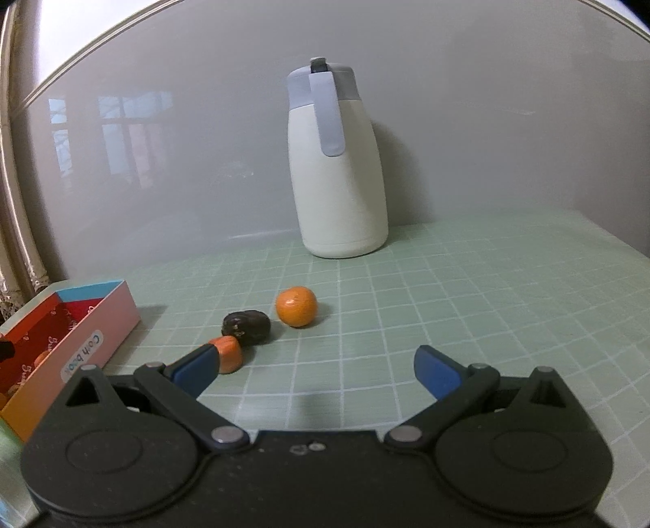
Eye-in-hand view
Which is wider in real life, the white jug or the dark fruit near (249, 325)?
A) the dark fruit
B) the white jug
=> B
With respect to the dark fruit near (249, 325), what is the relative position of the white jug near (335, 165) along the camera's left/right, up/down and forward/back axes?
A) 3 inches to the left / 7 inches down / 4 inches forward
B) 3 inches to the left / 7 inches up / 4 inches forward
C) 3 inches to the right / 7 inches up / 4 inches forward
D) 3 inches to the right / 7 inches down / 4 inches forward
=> C
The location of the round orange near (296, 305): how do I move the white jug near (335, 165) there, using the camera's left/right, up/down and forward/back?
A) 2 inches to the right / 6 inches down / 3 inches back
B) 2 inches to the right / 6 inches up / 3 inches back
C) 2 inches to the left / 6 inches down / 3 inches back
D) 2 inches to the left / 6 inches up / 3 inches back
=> C
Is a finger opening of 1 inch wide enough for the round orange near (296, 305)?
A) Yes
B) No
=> B
